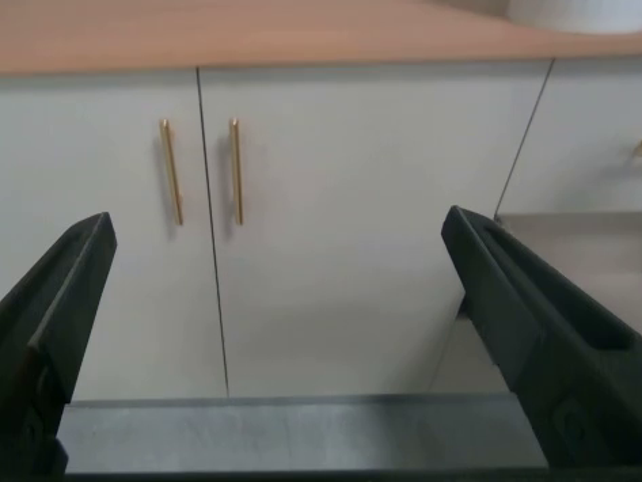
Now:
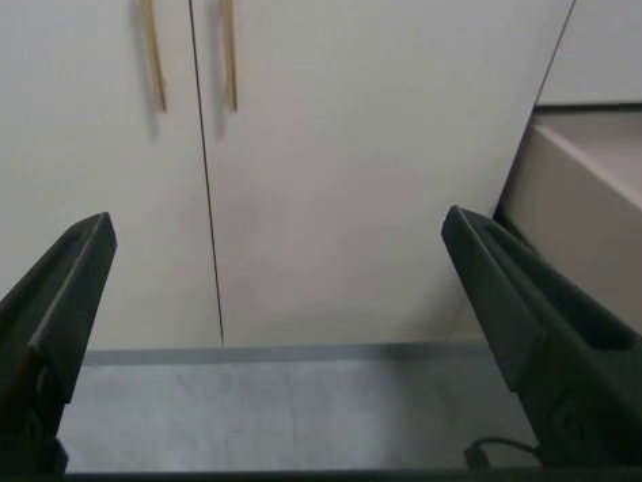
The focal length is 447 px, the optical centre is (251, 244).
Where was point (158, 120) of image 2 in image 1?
[174, 227]
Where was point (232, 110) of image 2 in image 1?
[239, 224]
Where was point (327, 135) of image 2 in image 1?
[319, 236]
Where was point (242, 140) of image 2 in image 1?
[246, 240]
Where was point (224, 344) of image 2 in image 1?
[229, 393]
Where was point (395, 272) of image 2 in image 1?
[380, 338]
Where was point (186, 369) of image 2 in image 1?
[194, 413]
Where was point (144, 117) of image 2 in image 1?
[163, 224]
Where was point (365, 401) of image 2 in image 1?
[355, 444]
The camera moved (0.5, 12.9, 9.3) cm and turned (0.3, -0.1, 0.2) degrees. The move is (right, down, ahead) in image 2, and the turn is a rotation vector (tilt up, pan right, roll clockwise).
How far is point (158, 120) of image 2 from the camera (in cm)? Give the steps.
Match in image 1: (174, 227)
Lens distortion: small
With the camera's turn undone = (174, 227) rotated by (-0.3, 0.1, -0.2) degrees = (175, 230)
Shift in y = 230 - 120 = 110 px
Pixels from centre = 230 - 244 = -14 px
Depth = (focal length * move down - pixels from centre * move ahead) / shift = (447 * 12.9 - (-14) * 9.3) / 110 = (5766.3 - (-130.2)) / 110 = 5896.5 / 110 = 53.6 cm
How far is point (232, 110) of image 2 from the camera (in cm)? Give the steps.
Match in image 1: (239, 224)
Lens distortion: small
With the camera's turn undone = (239, 224) rotated by (-0.3, 0.1, -0.2) degrees = (240, 226)
Shift in y = 226 - 110 = 116 px
Pixels from centre = 226 - 244 = -18 px
Depth = (focal length * move down - pixels from centre * move ahead) / shift = (447 * 12.9 - (-18) * 9.3) / 116 = (5766.3 - (-167.4)) / 116 = 5933.7 / 116 = 51.2 cm
